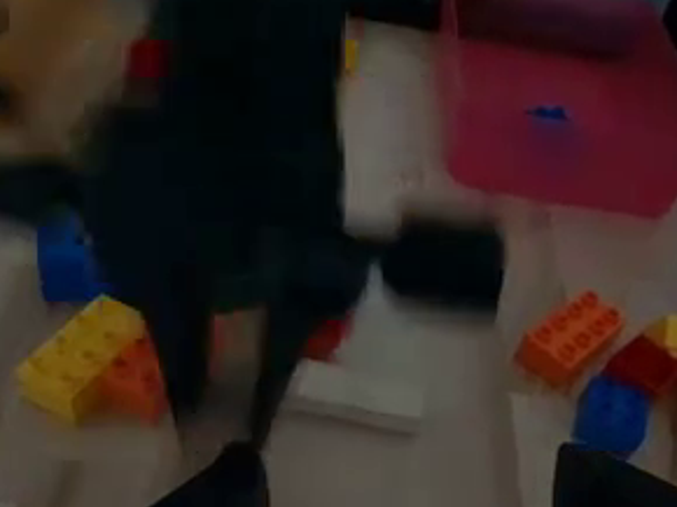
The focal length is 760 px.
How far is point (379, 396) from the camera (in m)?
0.39
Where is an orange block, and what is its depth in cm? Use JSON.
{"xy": [561, 346], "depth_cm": 42.1}
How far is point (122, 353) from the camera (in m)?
0.37
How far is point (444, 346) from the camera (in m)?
0.44
